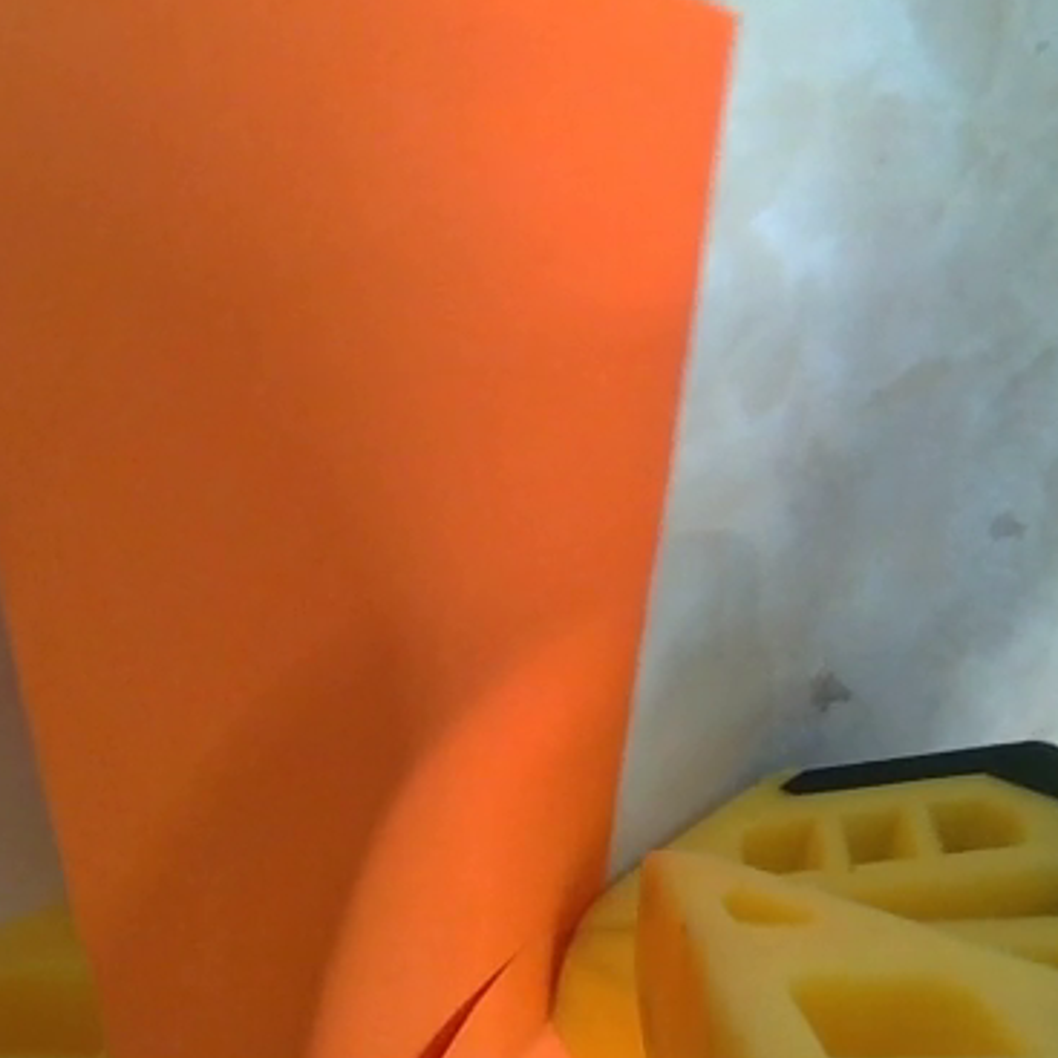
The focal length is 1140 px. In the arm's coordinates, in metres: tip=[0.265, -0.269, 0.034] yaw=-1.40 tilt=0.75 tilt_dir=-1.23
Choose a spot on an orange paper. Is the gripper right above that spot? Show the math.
Orange paper: pixel (315, 183)
Going straight down, the gripper lands at: (318, 791)
Error right in the picture ≈ 0.000 m
Error up in the picture ≈ 0.057 m
Picture right, in the arm's axes = (cos(yaw), sin(yaw)) = (cos(-1.40), sin(-1.40)) = (0.170, -0.985)
Picture up, in the arm's axes = (-sin(yaw), cos(yaw)) = (0.985, 0.170)
Move = error right * picture right + error up * picture up = 0.000 * (0.170, -0.985) + 0.057 * (0.985, 0.170) = (0.056, 0.010) m
Goal = tip + move = (0.265, -0.269) + (0.056, 0.010) = (0.321, -0.259) m
Distance to move = sqrt(0.056^2 + 0.010^2) = 0.057 m
Lined up (within 0.02 m)? 0.057 >= 0.02, so no
